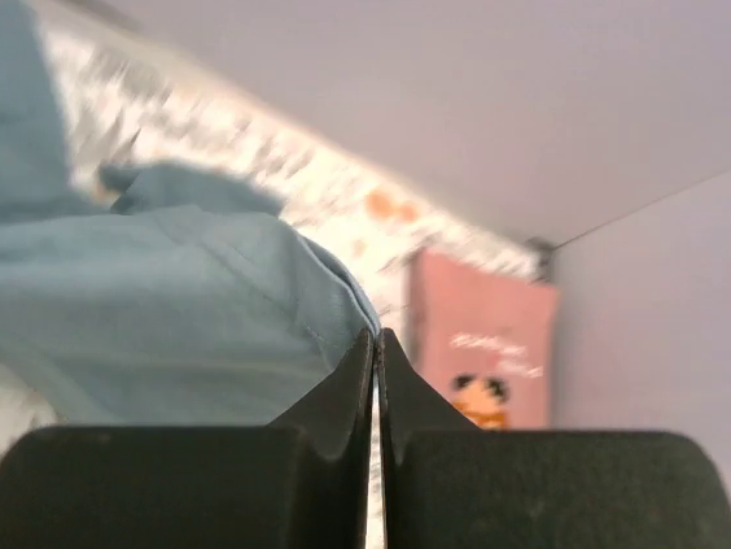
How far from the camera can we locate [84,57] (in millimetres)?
526

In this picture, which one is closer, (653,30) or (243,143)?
(653,30)

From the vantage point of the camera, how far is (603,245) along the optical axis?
2.211 ft

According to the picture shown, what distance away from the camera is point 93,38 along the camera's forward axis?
0.540 meters

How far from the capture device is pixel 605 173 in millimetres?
593

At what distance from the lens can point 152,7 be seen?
0.533 meters

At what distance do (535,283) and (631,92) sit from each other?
0.310 metres

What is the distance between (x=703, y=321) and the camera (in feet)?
1.681

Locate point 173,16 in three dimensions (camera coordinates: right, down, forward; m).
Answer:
(-0.203, -0.272, 0.538)

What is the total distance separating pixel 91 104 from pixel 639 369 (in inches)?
25.50

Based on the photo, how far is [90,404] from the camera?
425 millimetres

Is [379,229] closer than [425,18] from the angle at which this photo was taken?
No

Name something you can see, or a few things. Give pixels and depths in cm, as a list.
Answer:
- pink shirt [484, 345]: 60.2 cm

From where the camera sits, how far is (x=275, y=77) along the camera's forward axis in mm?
578

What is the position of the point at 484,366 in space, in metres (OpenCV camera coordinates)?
(0.139, 0.108, 0.592)

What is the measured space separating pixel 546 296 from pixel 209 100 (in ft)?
1.591

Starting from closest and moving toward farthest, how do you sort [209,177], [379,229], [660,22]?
[660,22] → [209,177] → [379,229]

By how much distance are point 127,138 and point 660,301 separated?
1.977 ft
